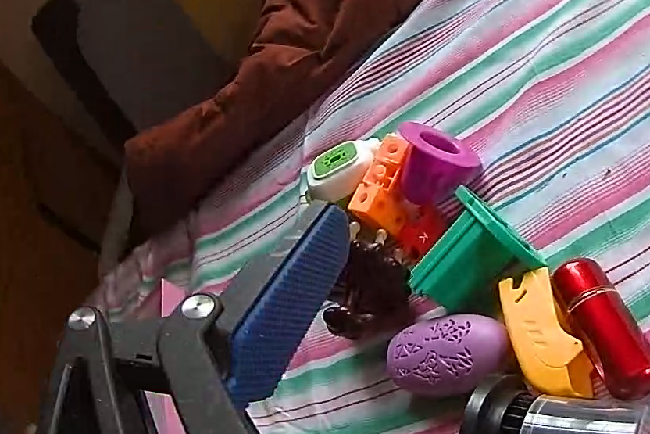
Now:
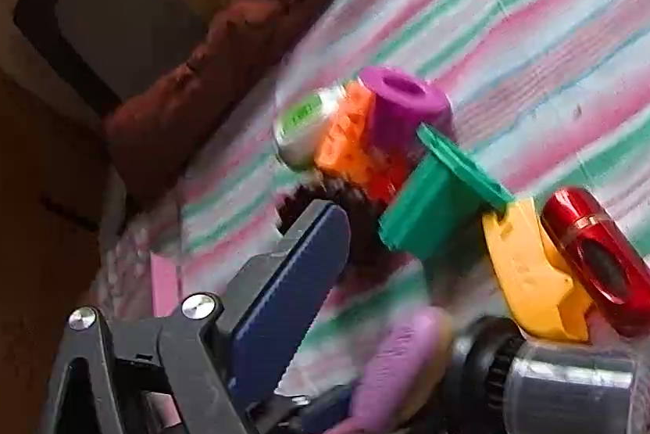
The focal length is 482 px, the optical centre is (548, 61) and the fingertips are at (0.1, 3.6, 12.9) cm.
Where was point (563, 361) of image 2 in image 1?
[572, 414]
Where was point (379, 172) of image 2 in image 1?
[411, 222]
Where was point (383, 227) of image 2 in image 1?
[414, 275]
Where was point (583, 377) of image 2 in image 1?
[591, 427]
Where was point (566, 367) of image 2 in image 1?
[574, 419]
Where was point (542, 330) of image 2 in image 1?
[551, 388]
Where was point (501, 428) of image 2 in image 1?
out of view
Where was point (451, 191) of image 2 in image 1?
[480, 245]
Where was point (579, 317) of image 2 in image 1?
[585, 376]
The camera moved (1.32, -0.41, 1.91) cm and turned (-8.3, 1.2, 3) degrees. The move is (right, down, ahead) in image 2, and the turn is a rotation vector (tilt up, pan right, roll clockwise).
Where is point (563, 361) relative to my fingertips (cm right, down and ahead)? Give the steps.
In image 1: (572, 414)
Lens distortion: too large to triangulate
Estimated depth ≈ 14.3 cm
Right of the camera ≈ 0.5 cm
Down from the camera ≈ 10.3 cm
From the fingertips = (right, down, depth) − fingertips = (0.5, 10.3, 14.3) − (0.1, 3.6, 12.9) = (0.4, 6.7, 1.4) cm
Between the fingers? no
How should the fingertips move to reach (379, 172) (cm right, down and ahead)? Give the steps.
In image 1: (411, 222)
Lens distortion: large, but it mostly cancels out here
Corrected for the turn = (411, 222) rotated by (8.3, -1.2, -3) degrees = (412, 155)
Parallax in x = 412 − 379 = 33 px
Pixels from centre = 412 − 548 = -136 px
Depth = (focal length × move right − pixels from centre × move ahead) / parallax = (482 × 1.32 − (-136) × 1.91) / 33 = (636.24 − (-259.76)) / 33 = 896 / 33 = 27.2 cm
Right of the camera ≈ -10.2 cm
Down from the camera ≈ 6.6 cm
From the fingertips = (right, down, depth) − fingertips = (-10.2, 6.6, 27.2) − (0.1, 3.6, 12.9) = (-10.3, 3.0, 14.3) cm
Between the fingers? no
